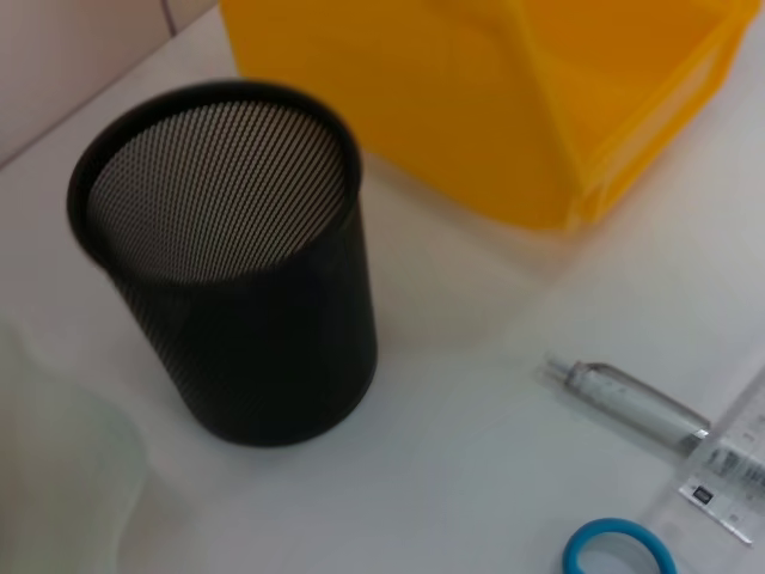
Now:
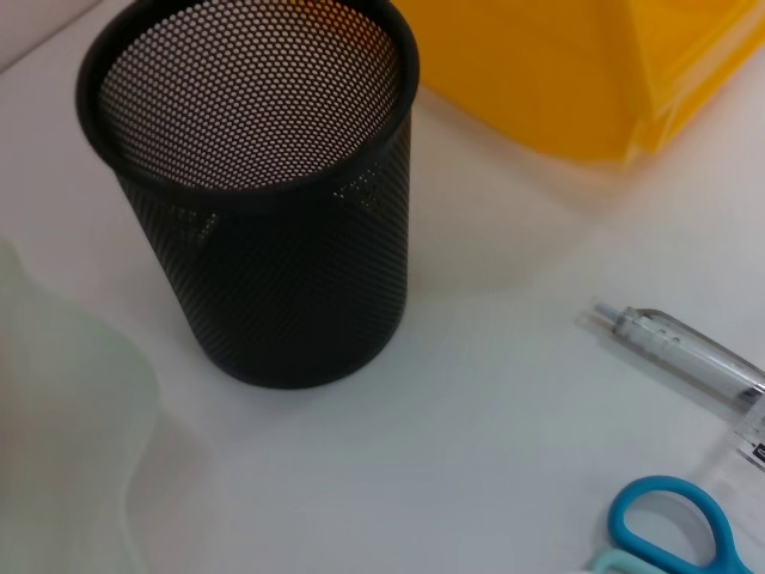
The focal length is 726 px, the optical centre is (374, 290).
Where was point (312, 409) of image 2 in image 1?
[291, 465]
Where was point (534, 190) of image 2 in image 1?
[494, 255]
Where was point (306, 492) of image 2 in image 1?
[285, 543]
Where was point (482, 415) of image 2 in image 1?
[447, 466]
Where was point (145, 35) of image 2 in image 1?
[130, 143]
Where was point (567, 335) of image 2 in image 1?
[524, 388]
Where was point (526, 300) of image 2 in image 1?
[487, 357]
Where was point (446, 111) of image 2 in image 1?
[412, 184]
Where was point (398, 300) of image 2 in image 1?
[368, 361]
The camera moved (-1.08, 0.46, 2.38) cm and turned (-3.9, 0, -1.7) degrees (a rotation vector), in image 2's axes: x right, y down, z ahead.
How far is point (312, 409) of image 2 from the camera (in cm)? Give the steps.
Same point in image 1: (291, 465)
Lens distortion: small
Without the rotation = (291, 465) rotated by (3.9, 0, 1.7) degrees = (288, 411)
Disparity in x = 288 − 312 = -24 px
Pixels from centre = 288 − 374 = -86 px
Depth = (focal length × move right − pixels from centre × move ahead) / disparity = (726 × (-1.08) − (-86) × 2.38) / (-24) = (-784.08 − (-204.68)) / (-24) = -579.4 / (-24) = 24.1 cm
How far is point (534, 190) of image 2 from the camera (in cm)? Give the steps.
Same point in image 1: (494, 255)
Lens distortion: small
Without the rotation = (494, 255) rotated by (3.9, 0, 1.7) degrees = (496, 209)
Disparity in x = 496 − 534 = -38 px
Pixels from centre = 496 − 374 = 122 px
Depth = (focal length × move right − pixels from centre × move ahead) / disparity = (726 × (-1.08) − 122 × 2.38) / (-38) = (-784.08 − 290.36) / (-38) = -1074.44 / (-38) = 28.3 cm
